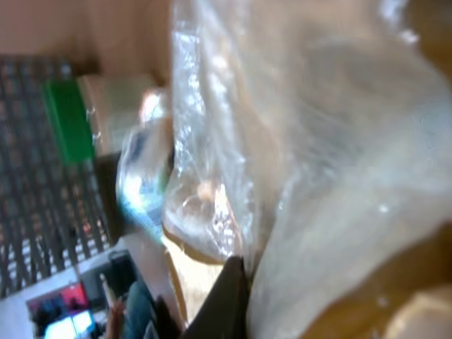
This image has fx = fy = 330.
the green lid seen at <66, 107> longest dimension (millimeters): 62
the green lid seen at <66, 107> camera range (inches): 9.5
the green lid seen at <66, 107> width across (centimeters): 2.6
